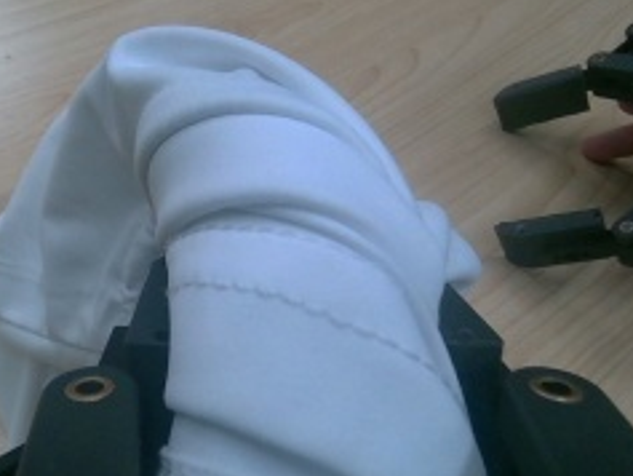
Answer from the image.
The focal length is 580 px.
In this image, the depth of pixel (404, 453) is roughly 3 inches.
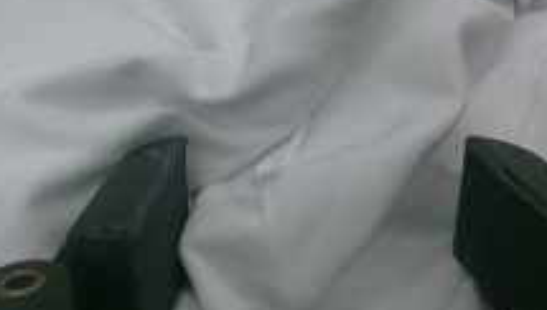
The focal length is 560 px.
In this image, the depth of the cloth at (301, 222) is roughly 3 inches.
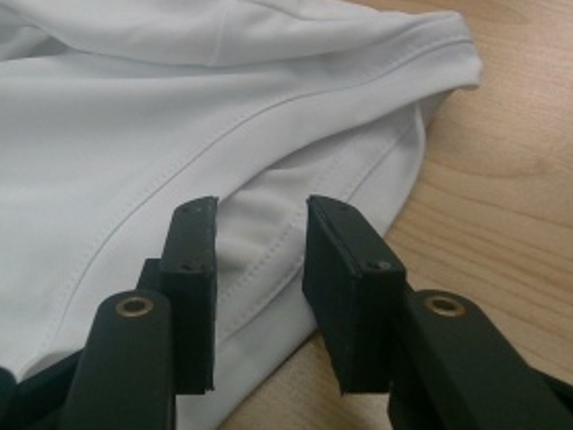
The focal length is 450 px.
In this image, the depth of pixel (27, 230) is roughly 4 inches.
